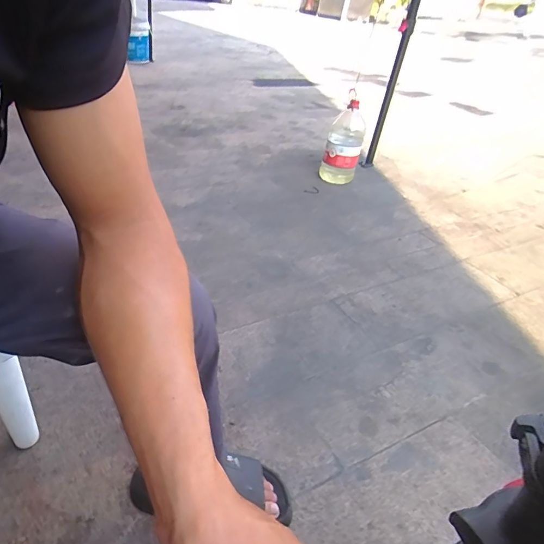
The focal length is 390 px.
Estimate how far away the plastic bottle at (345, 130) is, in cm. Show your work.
Endpoints: (355, 89), (331, 183)
Physical size ≈ 41.8 cm
Size in the image = √((355 − 331)² + (183 − 89)²) = 97 px
Distance = focal length × physical size ÷ size in the image = 390 × 41.8 ÷ 97 = 168.1 cm
